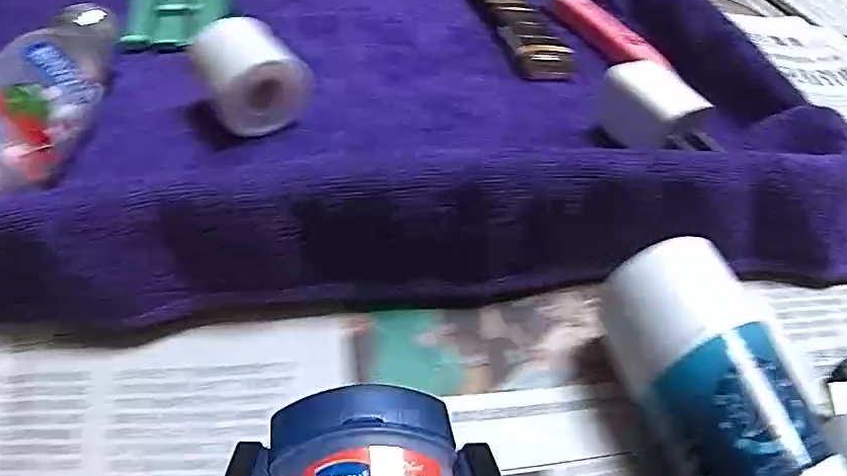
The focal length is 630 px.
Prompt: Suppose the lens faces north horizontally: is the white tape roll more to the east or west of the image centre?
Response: west

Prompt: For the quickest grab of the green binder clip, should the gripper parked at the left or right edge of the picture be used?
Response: left

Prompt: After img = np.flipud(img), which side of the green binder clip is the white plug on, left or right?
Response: right

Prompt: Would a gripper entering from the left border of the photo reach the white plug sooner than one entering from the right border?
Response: no

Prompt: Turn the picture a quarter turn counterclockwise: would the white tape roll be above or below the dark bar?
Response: below

